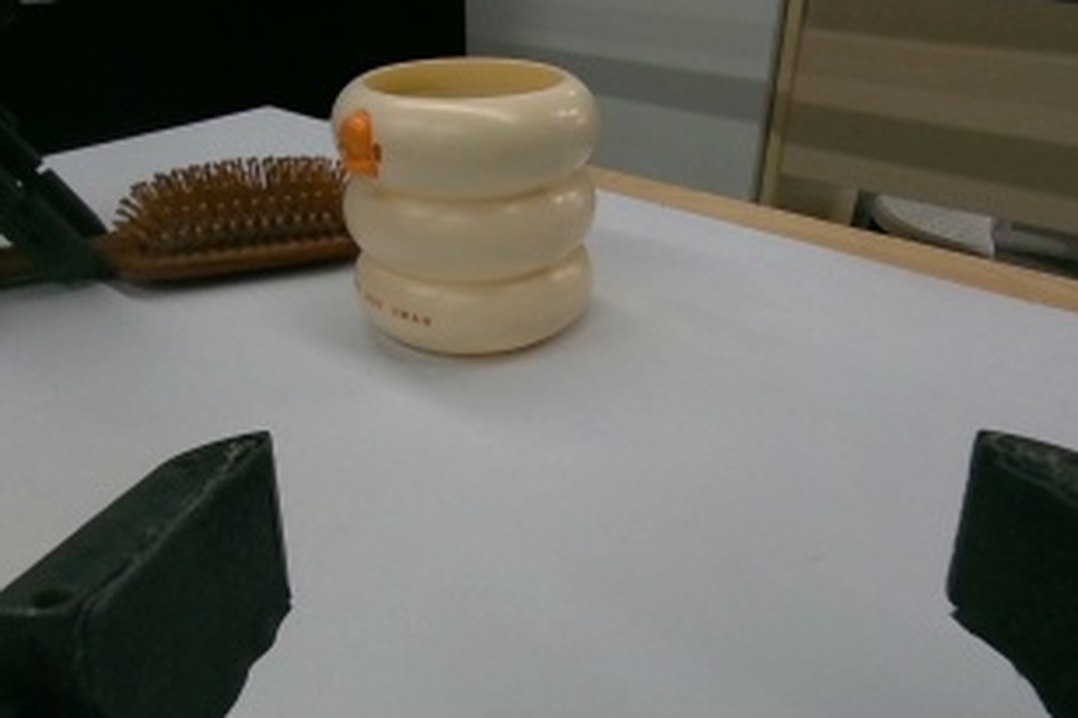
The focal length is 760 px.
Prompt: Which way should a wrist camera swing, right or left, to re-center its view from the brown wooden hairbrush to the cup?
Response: right

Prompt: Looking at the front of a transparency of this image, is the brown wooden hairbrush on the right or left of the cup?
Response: left

